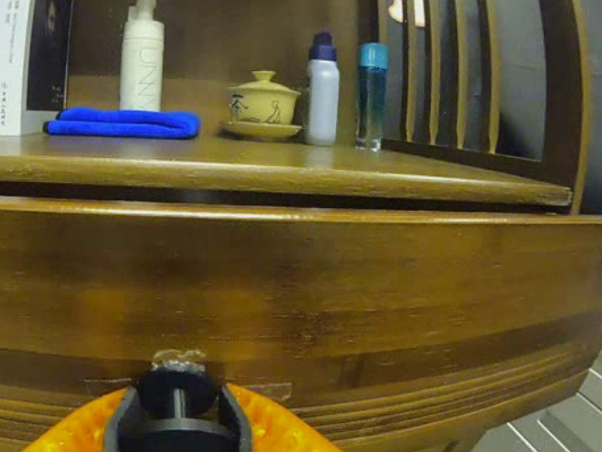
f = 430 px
**Question:** The white pump bottle at <141, 52> and the drawer at <166, 302>: distance? No need to be exact.
**Answer:** 14 in

**Question:** So how far away from us is the slim blue bottle at <372, 96> in this picture? No need to be exact.
**Answer:** 19 in

**Question:** In this picture, how far from the camera is the round dark knob at <178, 428>? No need to be exact.
**Answer:** 4 in

**Question:** depth of the surface at <203, 353>
No need to be exact.
**Answer:** 6 in

**Question:** Less than 20 in between the lens and the folded blue cloth at <124, 123>?
**Answer:** yes

**Question:** Give the range difference of the small lidded teacup at <264, 104> relative to the drawer at <166, 302>. No need to be exact.
**Answer:** 11 in

